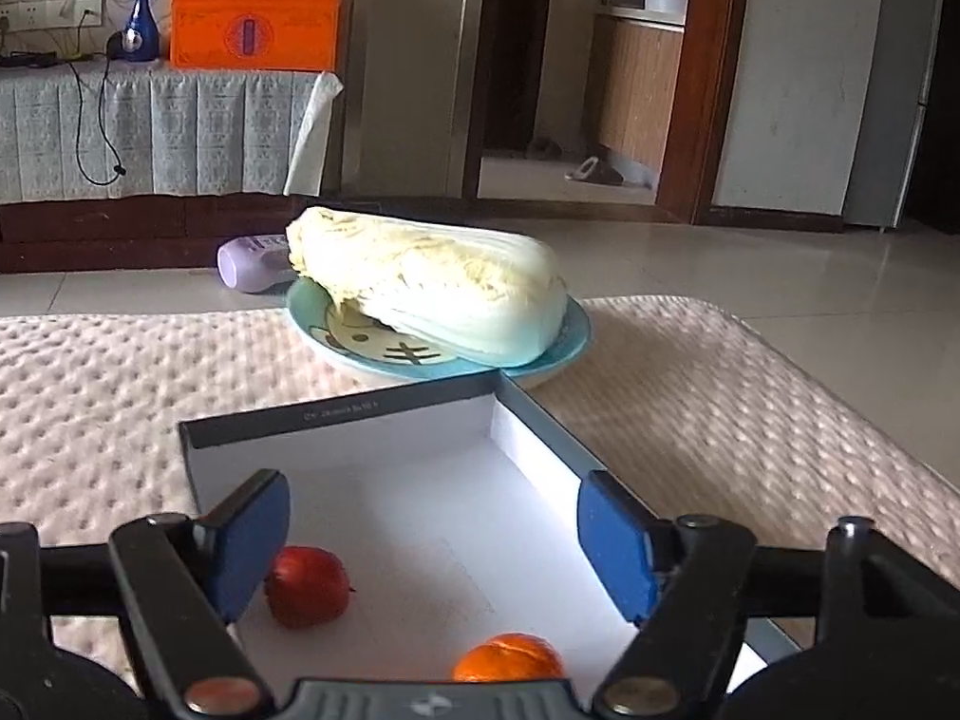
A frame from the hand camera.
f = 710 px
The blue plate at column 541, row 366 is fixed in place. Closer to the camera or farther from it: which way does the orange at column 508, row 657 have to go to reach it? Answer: farther
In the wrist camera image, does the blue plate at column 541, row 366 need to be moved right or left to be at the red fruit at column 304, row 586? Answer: left
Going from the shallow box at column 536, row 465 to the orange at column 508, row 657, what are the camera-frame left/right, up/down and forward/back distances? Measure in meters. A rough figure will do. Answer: 0.03 to the left / 0.04 down / 0.14 back
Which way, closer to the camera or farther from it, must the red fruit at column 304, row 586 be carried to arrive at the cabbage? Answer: farther
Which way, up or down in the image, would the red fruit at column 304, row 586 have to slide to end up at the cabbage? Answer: up
